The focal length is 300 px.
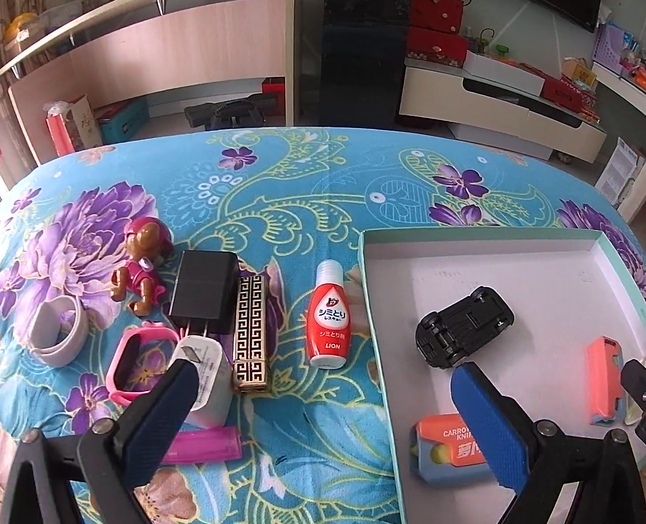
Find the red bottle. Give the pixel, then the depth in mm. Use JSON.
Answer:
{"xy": [329, 316], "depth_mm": 183}

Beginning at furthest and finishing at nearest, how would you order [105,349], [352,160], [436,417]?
1. [352,160]
2. [105,349]
3. [436,417]

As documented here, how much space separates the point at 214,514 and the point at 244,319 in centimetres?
12.4

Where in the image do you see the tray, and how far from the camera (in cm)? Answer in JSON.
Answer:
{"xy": [480, 237], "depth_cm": 22.7}

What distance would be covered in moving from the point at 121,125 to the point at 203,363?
1602 millimetres

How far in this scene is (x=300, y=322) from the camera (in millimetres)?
203

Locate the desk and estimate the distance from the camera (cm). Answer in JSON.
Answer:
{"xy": [267, 182], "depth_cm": 28.8}

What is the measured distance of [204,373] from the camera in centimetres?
13.7

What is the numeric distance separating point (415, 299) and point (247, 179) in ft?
0.647

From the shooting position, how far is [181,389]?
89 millimetres

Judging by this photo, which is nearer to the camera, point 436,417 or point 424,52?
point 436,417

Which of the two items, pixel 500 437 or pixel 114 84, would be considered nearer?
pixel 500 437

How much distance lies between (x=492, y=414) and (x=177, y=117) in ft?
5.834

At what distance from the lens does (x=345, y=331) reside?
181mm

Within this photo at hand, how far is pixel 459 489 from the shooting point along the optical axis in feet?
0.407

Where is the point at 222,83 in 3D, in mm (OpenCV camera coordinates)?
(-517, -932, 1311)

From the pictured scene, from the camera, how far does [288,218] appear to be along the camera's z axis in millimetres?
260

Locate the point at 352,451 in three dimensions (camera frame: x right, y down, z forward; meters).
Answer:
(0.017, 0.106, 0.145)

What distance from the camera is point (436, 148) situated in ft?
1.124

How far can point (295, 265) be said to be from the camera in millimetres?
231
